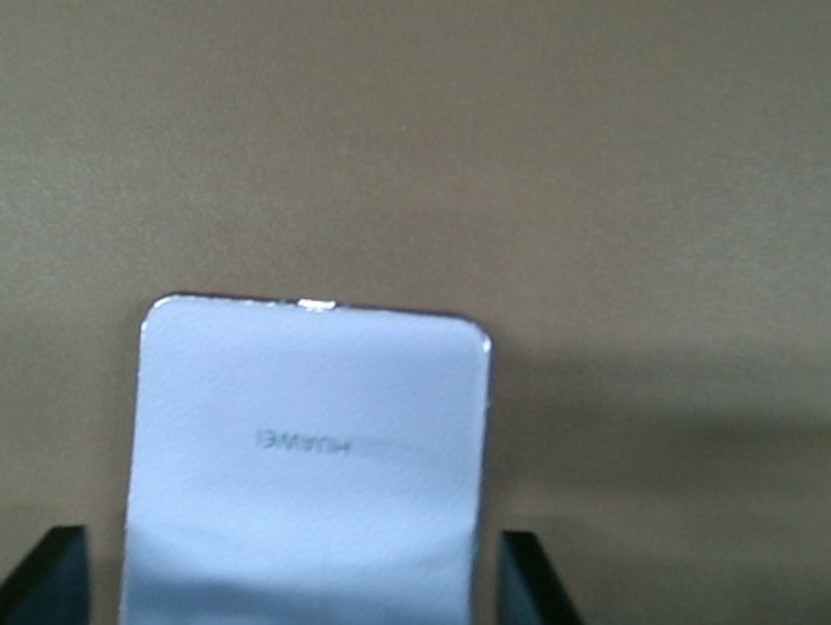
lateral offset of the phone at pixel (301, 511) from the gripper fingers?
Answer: right by 0.001 m
